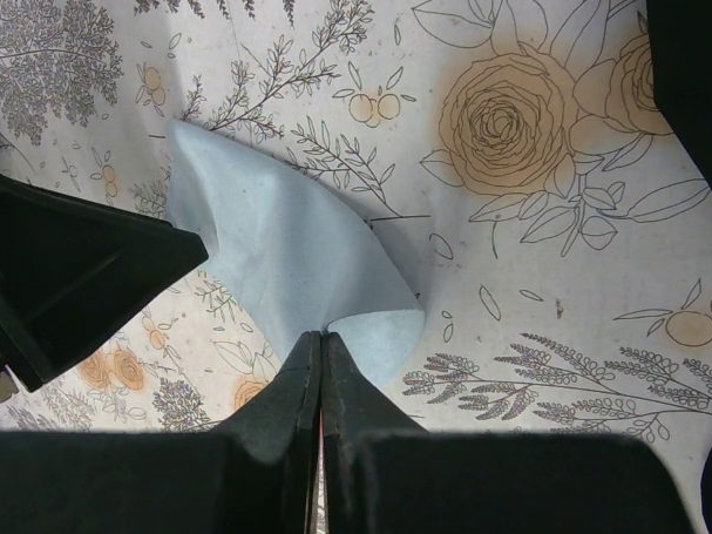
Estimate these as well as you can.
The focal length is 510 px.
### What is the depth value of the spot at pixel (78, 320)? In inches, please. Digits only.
7.0

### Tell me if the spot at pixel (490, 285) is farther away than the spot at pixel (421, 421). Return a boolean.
False

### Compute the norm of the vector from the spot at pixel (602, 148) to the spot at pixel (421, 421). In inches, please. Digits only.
4.6

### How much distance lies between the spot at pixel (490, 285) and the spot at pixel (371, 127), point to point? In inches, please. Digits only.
2.6

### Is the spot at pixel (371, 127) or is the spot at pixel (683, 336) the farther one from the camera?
spot at pixel (371, 127)

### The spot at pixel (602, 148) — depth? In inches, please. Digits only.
5.6

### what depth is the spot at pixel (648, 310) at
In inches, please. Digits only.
5.9

